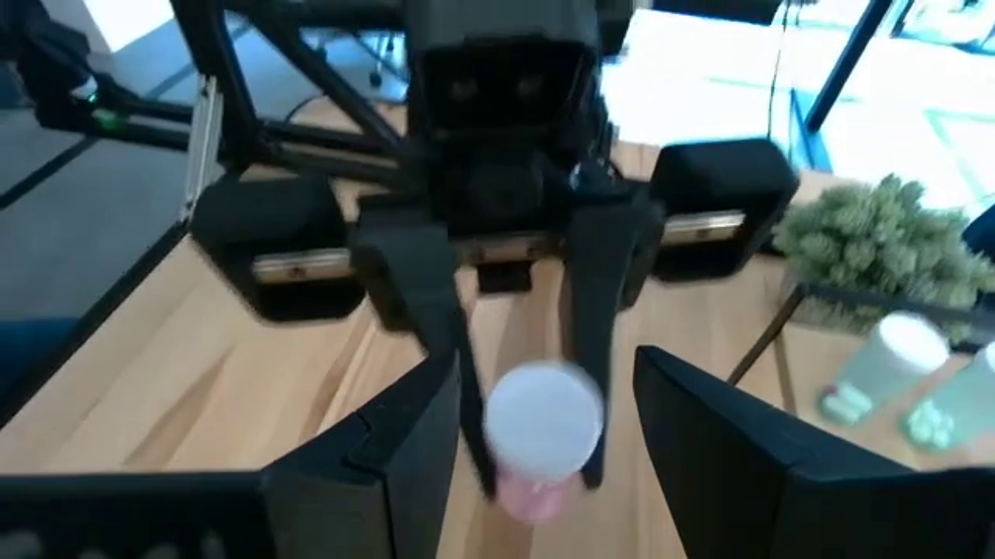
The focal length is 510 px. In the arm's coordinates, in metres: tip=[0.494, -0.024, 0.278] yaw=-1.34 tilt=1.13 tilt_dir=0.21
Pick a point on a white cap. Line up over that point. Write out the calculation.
White cap: at (544, 412)
Going straight down, the gripper lands at: (551, 386)
Error right in the image ≈ -0.002 m
Error up in the image ≈ -0.007 m
Image right, in the arm's axes = (cos(yaw), sin(yaw)) = (cos(-1.34), sin(-1.34)) = (0.229, -0.973)
Image up, in the arm's axes = (-sin(yaw), cos(yaw)) = (0.973, 0.229)
Move = error right × image right + error up × image up = -0.002 × (0.229, -0.973) + (-0.007) × (0.973, 0.229) = (-0.007, 0.000) m
New position = tip + move = (0.494, -0.024) + (-0.007, 0.000) = (0.487, -0.024) m
Distance to move = √((-0.007)² + 0.000²) = 0.007 m
Already lined up (within 0.02 m)? 0.007 < 0.02, so yes
